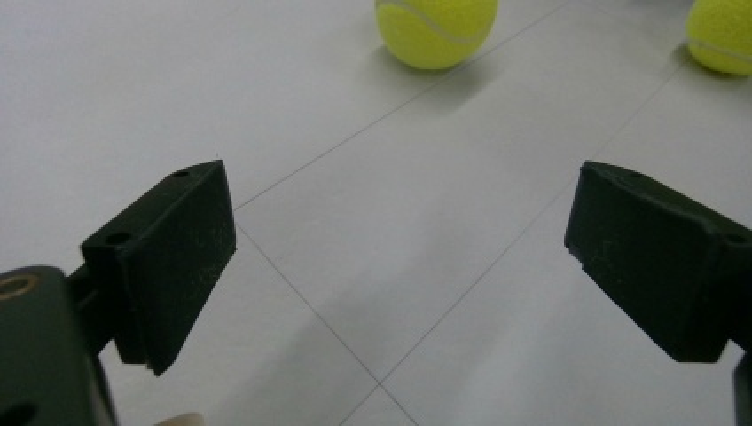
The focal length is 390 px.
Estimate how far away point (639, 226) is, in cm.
7.5
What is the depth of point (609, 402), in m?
0.131
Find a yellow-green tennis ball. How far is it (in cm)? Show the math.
Location: (435, 31)
Endpoints: (382, 34), (486, 34)
Apparent size = 486 - 382 = 104 px
Real size: about 5.5 cm
Distance = focal length * real size / apparent size = 390 * 5.5 / 104 = 20.6 cm
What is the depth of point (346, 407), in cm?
12.5
